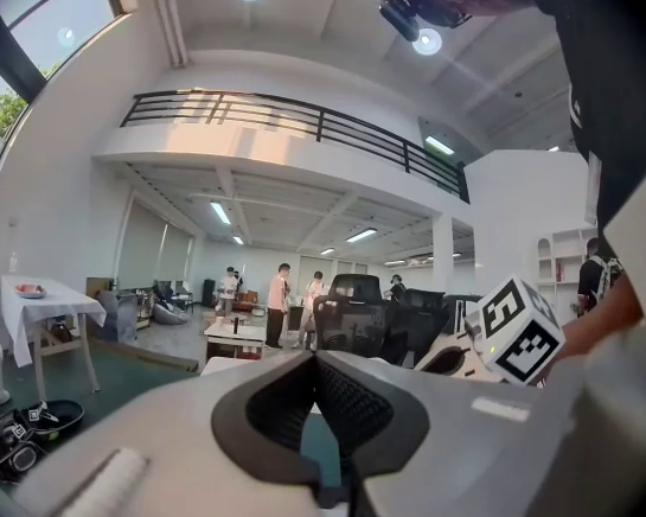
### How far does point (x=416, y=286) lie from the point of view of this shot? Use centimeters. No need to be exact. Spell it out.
Six hundred eight centimetres

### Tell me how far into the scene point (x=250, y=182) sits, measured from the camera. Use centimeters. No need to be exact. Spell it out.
Two hundred eighty-one centimetres

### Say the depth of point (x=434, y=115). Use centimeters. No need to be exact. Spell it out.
Three hundred forty-one centimetres

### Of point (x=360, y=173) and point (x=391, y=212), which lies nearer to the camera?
Point (x=360, y=173)

